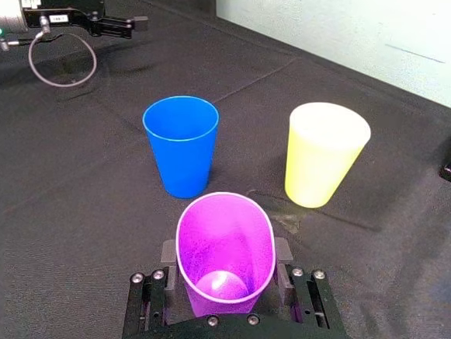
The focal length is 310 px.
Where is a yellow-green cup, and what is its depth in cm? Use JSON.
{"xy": [313, 154], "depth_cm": 23.6}
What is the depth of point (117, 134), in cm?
36.9
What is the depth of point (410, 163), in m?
0.33
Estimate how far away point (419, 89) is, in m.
0.67
